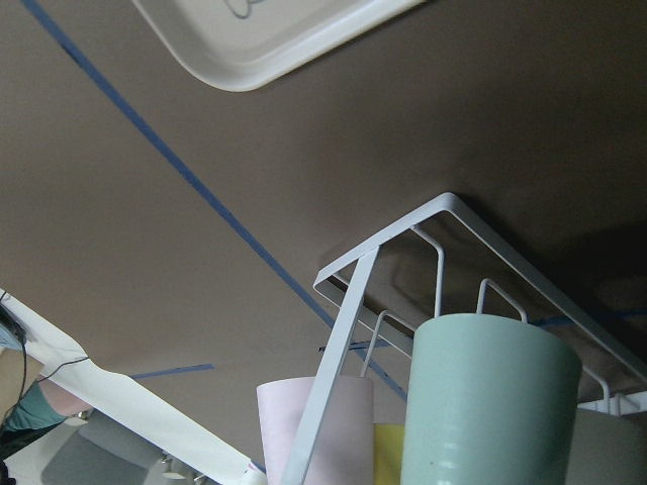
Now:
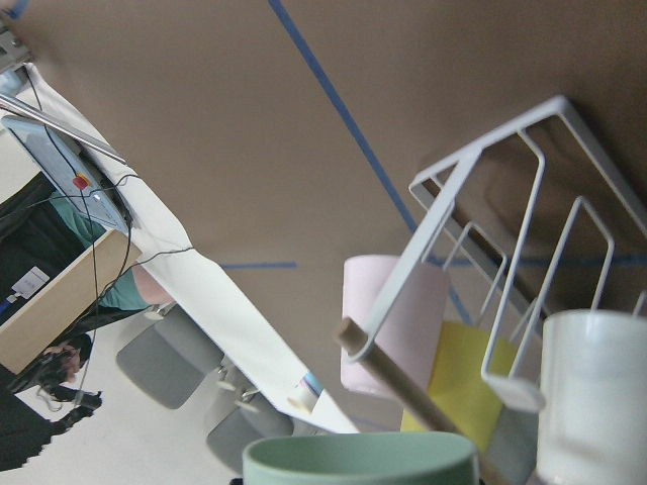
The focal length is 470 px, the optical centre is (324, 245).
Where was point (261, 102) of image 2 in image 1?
[138, 218]
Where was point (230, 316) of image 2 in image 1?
[157, 413]
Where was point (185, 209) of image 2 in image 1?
[79, 327]
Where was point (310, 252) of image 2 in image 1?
[226, 353]
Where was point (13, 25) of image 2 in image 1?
out of view
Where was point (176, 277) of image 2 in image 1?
[88, 383]
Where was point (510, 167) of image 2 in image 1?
[411, 256]
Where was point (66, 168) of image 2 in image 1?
out of view
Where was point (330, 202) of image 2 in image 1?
[236, 305]
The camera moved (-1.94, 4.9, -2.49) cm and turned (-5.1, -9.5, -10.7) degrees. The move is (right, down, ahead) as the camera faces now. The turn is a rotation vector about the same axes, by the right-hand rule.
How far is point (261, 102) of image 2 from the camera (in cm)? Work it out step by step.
Same point in image 1: (138, 218)
Lens distortion: small
With the camera's turn undone = (138, 218) rotated by (5.1, 9.5, 10.7) degrees = (233, 152)
Shift in y = 152 - 102 = 50 px
Pixels from centre = 152 - 245 = -93 px
Depth = (focal length * move down - pixels from centre * move ahead) / shift = (470 * 4.9 - (-93) * (-2.49)) / 50 = (2303 - 231.57) / 50 = 2071.43 / 50 = 41.4 cm
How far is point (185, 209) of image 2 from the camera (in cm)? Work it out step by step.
Same point in image 1: (79, 327)
Lens distortion: small
With the camera's turn undone = (79, 327) rotated by (5.1, 9.5, 10.7) degrees = (166, 244)
Shift in y = 244 - 209 = 35 px
Pixels from centre = 244 - 245 = -1 px
Depth = (focal length * move down - pixels from centre * move ahead) / shift = (470 * 4.9 - (-1) * (-2.49)) / 35 = (2303 - 2.49) / 35 = 2300.51 / 35 = 65.7 cm
